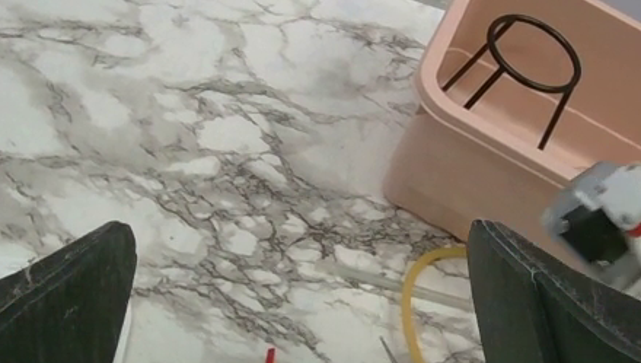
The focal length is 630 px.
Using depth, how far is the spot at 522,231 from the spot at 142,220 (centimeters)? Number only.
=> 28.4
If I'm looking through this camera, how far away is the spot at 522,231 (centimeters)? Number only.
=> 47.8
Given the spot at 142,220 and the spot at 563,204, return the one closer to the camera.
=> spot at 563,204
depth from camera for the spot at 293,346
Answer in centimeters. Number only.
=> 44.2
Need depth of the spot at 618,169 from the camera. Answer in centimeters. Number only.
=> 24.0
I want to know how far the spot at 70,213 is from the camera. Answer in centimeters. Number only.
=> 45.0
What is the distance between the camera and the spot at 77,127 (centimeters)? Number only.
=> 48.8
